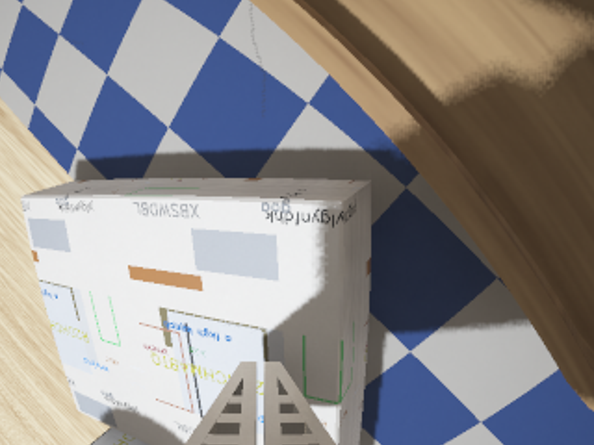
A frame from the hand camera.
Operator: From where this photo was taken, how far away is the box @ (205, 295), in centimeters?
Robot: ~10.4 cm
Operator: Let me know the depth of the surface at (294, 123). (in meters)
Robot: ~0.112 m
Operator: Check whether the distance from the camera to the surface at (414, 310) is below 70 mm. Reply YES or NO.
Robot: NO
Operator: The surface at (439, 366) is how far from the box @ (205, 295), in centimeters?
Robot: ~6.7 cm
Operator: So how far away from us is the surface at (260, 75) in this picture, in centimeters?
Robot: ~11.1 cm
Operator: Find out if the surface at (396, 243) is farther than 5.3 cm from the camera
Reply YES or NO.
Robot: YES
